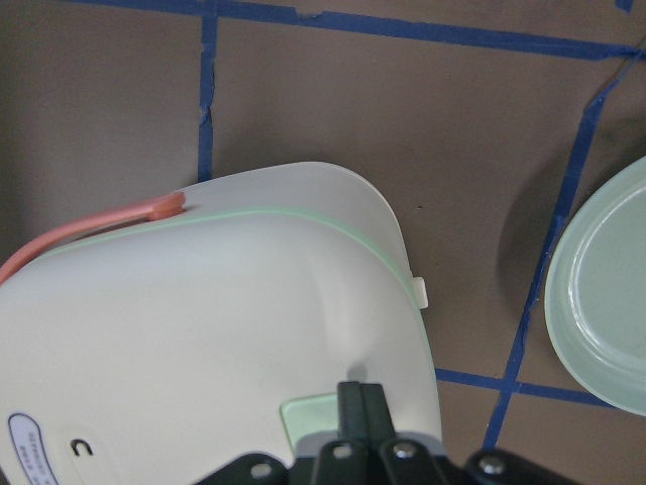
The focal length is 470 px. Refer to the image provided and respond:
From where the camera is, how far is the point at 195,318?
0.16 m

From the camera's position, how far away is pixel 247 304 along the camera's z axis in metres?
0.15

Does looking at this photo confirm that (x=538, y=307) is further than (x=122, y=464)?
Yes

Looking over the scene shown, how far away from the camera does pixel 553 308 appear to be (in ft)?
1.02

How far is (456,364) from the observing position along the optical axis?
357 mm

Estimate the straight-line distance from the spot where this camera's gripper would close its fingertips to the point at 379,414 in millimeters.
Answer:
27

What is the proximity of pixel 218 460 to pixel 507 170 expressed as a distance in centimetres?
24.2

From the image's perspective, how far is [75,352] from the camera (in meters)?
0.16

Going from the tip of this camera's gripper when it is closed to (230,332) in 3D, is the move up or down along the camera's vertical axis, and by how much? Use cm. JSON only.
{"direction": "up", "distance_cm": 2.9}

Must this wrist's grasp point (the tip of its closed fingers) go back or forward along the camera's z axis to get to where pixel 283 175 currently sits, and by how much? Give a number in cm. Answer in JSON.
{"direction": "forward", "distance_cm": 10.3}

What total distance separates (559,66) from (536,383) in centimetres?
22.7

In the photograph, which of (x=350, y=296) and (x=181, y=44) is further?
(x=181, y=44)

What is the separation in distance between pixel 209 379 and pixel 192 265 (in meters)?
0.04

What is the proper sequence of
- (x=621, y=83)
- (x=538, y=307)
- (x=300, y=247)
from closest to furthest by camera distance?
(x=300, y=247) < (x=621, y=83) < (x=538, y=307)

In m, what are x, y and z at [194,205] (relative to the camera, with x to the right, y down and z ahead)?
(-0.057, -0.014, 0.197)

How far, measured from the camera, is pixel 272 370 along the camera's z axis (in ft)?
0.52

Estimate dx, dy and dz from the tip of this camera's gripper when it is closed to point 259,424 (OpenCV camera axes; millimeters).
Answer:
(-35, 5, 5)

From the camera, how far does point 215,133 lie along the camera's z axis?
31.9 centimetres

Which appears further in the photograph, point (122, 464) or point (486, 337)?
point (486, 337)

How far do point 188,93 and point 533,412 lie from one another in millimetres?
348

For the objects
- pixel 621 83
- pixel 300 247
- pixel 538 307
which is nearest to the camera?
pixel 300 247

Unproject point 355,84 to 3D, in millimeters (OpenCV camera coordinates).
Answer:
(17, -99, 298)

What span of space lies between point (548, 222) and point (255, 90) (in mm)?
214

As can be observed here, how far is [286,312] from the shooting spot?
0.15 metres

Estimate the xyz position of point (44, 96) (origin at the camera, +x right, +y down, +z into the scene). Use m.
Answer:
(-0.199, -0.100, 0.325)

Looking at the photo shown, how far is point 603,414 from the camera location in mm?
357

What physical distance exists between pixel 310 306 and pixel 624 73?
0.25m
